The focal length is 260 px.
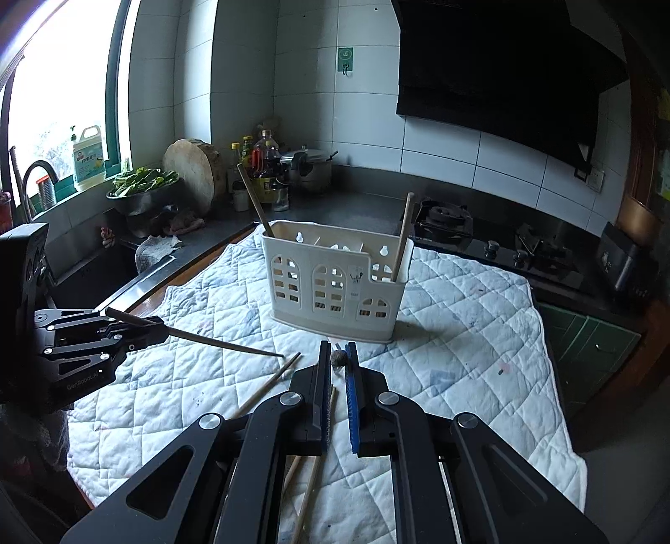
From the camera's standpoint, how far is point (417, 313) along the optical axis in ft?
1.381

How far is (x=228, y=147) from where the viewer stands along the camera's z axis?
34.73 inches

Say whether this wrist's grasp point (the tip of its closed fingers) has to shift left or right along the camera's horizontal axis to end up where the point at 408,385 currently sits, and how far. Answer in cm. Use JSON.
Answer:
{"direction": "right", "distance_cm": 9.6}

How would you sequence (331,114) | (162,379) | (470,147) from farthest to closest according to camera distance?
(331,114) > (470,147) > (162,379)

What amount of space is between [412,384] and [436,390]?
3.4 centimetres

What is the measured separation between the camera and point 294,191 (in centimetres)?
102.8

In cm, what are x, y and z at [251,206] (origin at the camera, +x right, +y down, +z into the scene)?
(-30.8, -29.8, 90.7)

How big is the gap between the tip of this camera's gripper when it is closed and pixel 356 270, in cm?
18.5

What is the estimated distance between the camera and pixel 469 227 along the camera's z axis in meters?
0.755

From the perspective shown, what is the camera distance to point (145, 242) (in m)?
0.626

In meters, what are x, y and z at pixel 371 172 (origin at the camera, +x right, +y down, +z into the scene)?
(0.165, -0.498, 1.056)

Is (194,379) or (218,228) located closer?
(194,379)

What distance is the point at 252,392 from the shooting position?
28.6 cm

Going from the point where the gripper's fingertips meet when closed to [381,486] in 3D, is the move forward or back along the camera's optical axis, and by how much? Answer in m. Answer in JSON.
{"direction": "forward", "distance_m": 0.068}

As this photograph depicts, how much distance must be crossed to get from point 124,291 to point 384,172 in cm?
104.8

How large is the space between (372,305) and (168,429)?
0.306m

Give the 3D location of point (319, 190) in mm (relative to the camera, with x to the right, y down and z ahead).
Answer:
(-59, -394, 1028)

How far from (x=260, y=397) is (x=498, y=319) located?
425 millimetres

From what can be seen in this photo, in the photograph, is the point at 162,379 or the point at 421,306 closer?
the point at 162,379

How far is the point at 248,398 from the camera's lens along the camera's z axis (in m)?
0.279

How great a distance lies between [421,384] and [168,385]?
340 mm

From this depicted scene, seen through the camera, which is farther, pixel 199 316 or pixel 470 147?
pixel 470 147

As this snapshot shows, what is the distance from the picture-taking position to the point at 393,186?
41.46 inches

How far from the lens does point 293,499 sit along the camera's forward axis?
0.183m

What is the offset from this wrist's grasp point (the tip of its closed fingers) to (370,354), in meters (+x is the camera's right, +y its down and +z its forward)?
(0.050, 0.060, 0.217)

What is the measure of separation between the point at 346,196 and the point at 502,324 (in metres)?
0.835

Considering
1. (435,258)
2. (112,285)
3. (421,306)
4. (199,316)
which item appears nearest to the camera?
(199,316)
